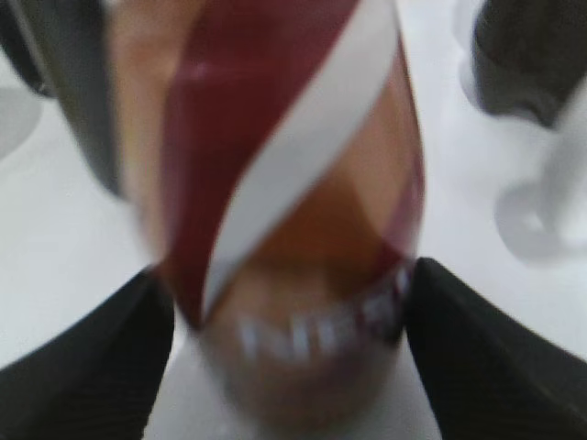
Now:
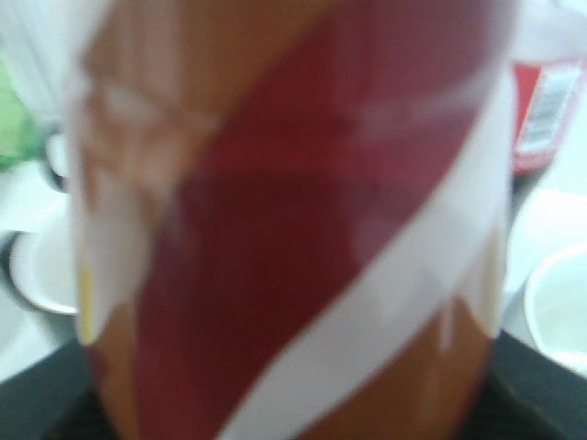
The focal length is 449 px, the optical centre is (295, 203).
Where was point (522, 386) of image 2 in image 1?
on the gripper
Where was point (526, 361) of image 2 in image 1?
on the gripper
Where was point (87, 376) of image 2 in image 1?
on the gripper
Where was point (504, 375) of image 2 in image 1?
on the gripper
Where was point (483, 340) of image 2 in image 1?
on the gripper
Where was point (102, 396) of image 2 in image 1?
on the gripper
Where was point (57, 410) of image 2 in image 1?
on the gripper
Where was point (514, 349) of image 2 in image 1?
on the gripper
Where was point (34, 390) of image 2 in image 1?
on the gripper
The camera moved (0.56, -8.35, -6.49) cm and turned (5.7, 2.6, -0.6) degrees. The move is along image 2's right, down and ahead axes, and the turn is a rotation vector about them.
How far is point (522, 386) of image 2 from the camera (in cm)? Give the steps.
Match in image 1: it moves with the camera, so can't triangulate
Estimated depth ≈ 6.6 cm
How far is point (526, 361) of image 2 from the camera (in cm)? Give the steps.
Match in image 1: it moves with the camera, so can't triangulate
Estimated depth ≈ 7.4 cm
